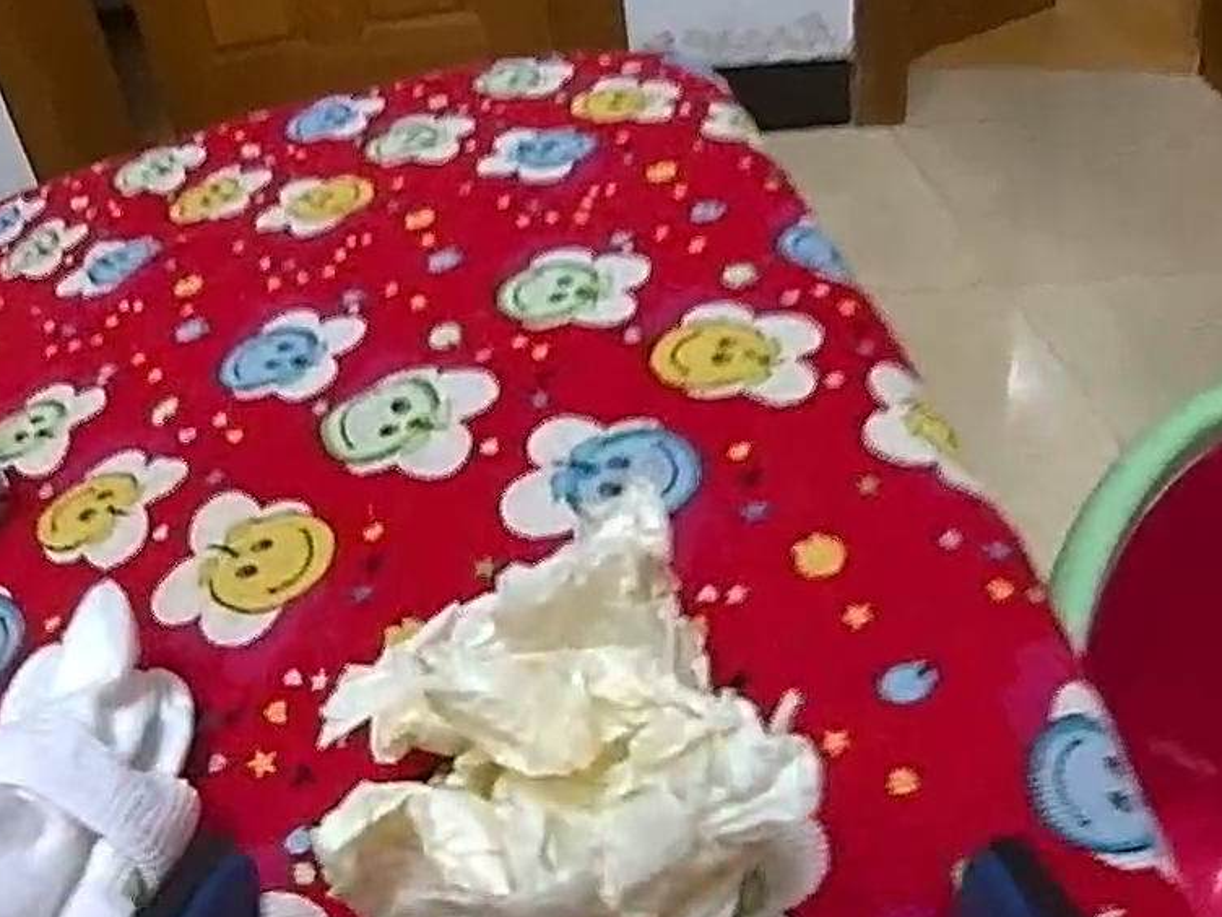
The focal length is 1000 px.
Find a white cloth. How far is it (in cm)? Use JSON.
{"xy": [611, 797], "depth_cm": 11.0}
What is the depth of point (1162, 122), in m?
1.477
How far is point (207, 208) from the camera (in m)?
0.307
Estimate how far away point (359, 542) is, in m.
0.192
